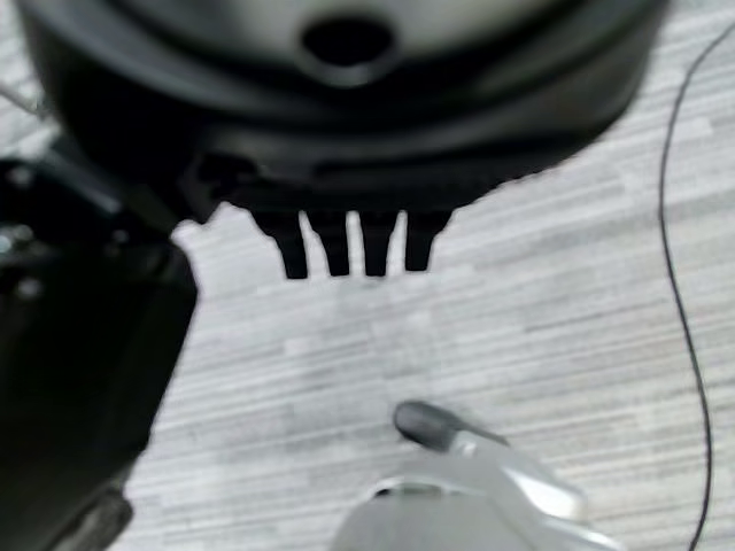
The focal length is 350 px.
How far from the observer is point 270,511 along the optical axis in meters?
0.644

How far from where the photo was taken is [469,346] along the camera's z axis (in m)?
0.606

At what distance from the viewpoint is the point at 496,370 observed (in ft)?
1.942

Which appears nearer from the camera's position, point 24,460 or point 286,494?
point 24,460

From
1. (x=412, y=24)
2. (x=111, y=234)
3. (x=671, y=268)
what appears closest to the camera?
(x=412, y=24)

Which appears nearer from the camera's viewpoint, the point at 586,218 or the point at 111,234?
the point at 111,234

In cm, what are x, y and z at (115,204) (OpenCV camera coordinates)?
(-4.7, -1.5, 6.5)

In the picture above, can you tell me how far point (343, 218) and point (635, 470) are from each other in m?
0.679

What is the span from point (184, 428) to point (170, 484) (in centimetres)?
11.5

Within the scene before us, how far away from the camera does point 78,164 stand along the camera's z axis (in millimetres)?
61

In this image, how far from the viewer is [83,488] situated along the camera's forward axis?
0.076 m

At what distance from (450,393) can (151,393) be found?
1.892 feet

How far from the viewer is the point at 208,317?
0.757 m

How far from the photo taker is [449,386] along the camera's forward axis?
1.973 feet

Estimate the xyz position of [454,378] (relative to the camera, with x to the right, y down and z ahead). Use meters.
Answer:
(0.153, 0.159, 0.602)

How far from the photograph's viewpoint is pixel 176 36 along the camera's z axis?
1.79 inches

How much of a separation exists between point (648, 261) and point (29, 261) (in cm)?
73.3

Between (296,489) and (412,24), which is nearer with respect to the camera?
(412,24)

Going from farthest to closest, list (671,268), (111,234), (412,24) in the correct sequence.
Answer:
(671,268) → (111,234) → (412,24)

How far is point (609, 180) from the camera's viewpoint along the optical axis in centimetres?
60.5

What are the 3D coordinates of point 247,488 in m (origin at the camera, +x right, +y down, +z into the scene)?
(-0.228, 0.386, 0.664)

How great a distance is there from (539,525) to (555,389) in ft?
1.289

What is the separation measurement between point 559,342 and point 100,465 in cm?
63.3
